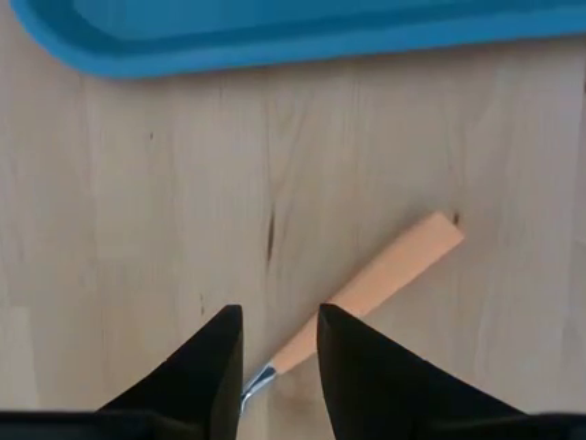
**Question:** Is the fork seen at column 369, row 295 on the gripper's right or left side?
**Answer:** I'd say right.

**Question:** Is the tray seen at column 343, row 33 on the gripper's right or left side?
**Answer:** I'd say right.

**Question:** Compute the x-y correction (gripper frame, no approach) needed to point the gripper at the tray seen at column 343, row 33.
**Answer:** The in-plane displacement from the gripper axis to the tray seen at column 343, row 33 amounts to 35 mm right and 78 mm up.

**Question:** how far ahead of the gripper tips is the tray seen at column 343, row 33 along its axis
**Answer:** About 111 mm.

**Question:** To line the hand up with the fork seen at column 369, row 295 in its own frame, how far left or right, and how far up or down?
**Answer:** Move the gripper 56 mm right and 41 mm down.

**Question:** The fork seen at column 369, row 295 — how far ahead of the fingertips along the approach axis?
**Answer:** Estimated 102 mm.

